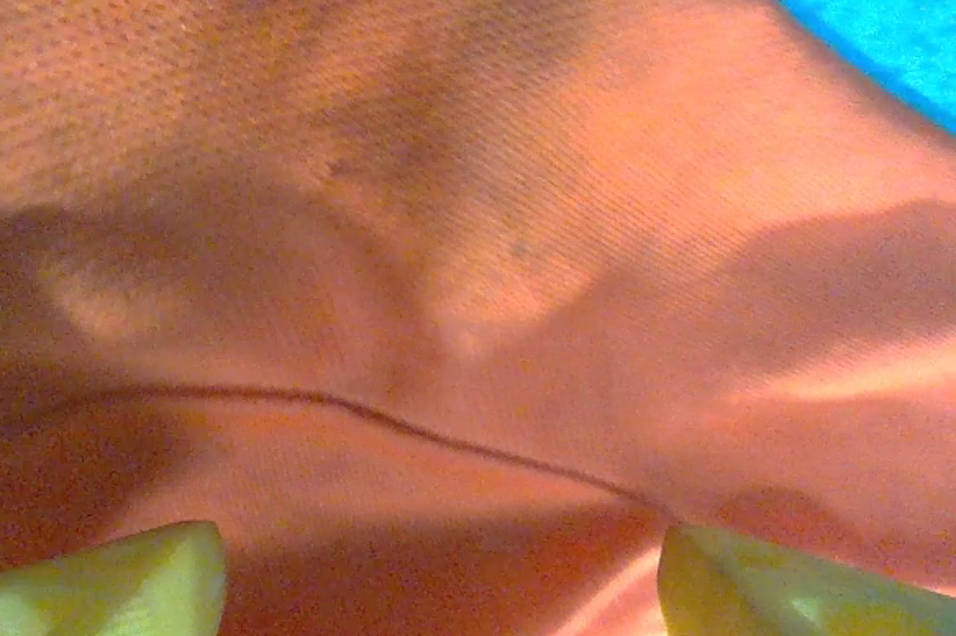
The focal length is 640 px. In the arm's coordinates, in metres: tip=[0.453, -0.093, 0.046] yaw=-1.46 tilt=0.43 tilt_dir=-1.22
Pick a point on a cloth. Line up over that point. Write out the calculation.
Cloth: pixel (443, 263)
Going straight down, the gripper lands at: (375, 455)
Offset right in the image ≈ 0.013 m
Offset up in the image ≈ 0.036 m
Image right, in the arm's axes = (cos(yaw), sin(yaw)) = (cos(-1.46), sin(-1.46)) = (0.111, -0.994)
Image up, in the arm's axes = (-sin(yaw), cos(yaw)) = (0.994, 0.111)
Move = offset right * image right + offset up * image up = 0.013 * (0.111, -0.994) + 0.036 * (0.994, 0.111) = (0.037, -0.009) m
Goal = tip + move = (0.453, -0.093) + (0.037, -0.009) = (0.490, -0.102) m
Length of the move = sqrt(0.037^2 + (-0.009)^2) = 0.038 m
Lined up already (within 0.02 m)? 0.038 >= 0.02, so no
